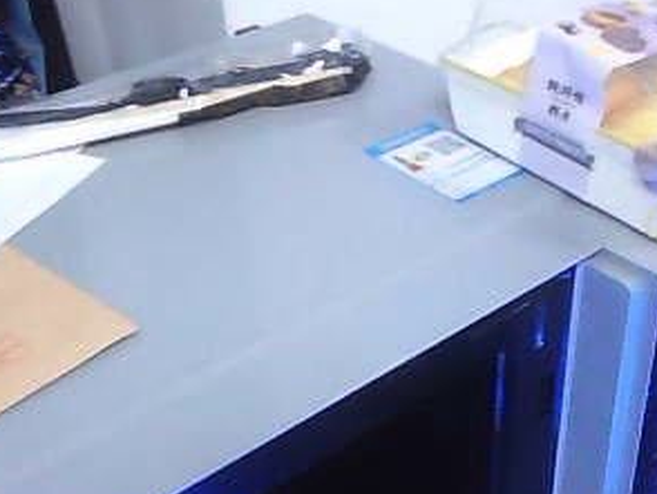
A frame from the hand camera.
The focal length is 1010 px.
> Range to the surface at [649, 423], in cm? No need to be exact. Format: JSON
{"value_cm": 43}
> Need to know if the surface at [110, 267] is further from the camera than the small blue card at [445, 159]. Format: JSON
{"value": false}
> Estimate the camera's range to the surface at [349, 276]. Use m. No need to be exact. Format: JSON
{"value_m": 0.39}
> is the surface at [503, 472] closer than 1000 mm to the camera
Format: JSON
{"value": true}
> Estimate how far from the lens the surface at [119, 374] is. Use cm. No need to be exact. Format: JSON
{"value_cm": 34}
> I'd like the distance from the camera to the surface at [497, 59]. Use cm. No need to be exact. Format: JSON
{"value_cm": 45}
